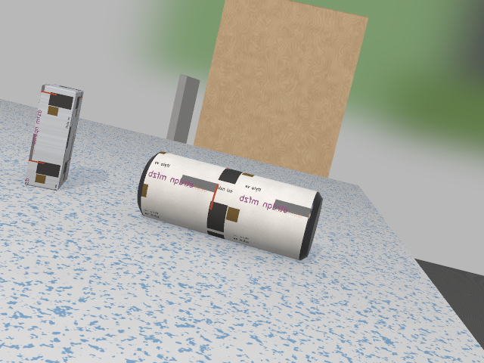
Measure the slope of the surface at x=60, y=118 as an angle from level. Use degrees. 90°.
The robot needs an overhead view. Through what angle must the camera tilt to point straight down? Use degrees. 82°.
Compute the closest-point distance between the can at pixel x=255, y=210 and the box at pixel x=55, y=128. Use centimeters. 7.6cm.
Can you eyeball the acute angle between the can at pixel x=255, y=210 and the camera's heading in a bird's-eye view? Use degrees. 79°.
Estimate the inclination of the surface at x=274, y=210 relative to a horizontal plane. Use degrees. 71°.
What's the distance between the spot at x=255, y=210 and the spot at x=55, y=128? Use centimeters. 18.0cm.
